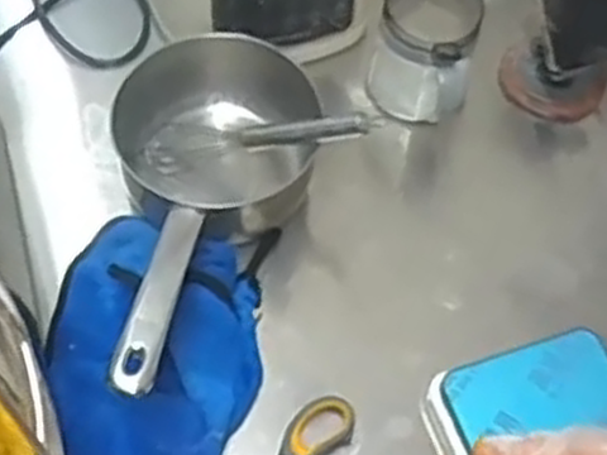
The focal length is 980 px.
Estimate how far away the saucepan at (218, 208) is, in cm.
71.6
